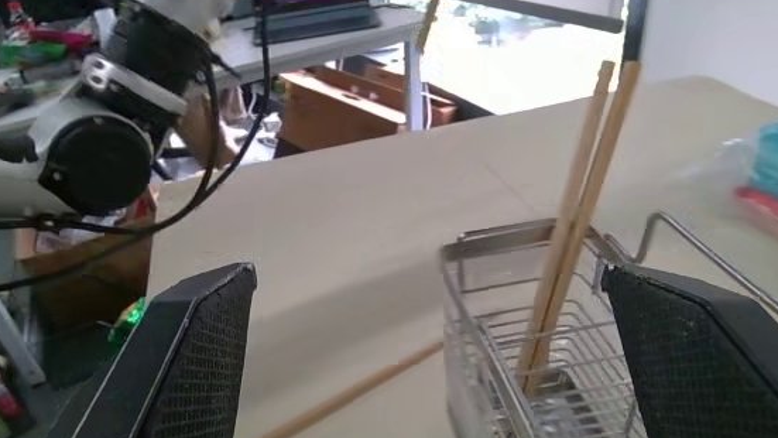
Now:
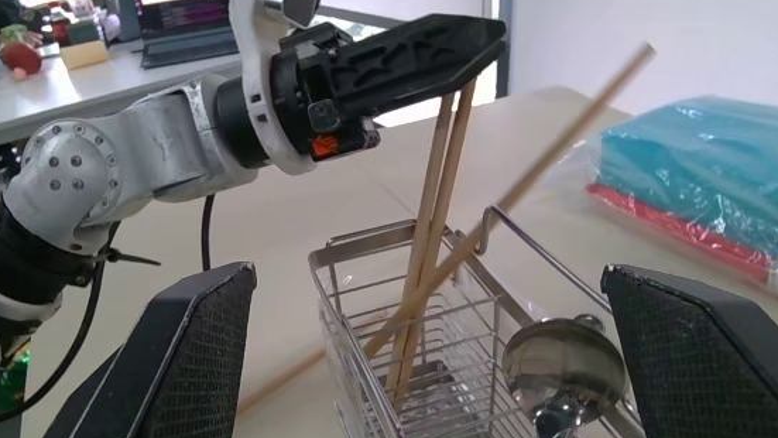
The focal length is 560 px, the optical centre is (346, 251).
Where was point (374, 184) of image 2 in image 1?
[489, 173]
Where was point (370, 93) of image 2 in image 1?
moved
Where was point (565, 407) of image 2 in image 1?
out of view
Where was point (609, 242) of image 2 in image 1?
[761, 255]
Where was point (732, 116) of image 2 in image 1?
out of view
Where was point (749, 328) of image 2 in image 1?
on the gripper
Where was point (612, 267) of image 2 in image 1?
on the gripper
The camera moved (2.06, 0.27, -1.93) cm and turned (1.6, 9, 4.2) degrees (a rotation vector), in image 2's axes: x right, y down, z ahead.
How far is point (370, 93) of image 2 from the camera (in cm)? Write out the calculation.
In image 1: it moved, so can't triangulate
Depth ≈ 23.1 cm
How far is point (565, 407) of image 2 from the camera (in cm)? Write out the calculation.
In image 1: out of view, so can't triangulate
Depth ≈ 21.1 cm
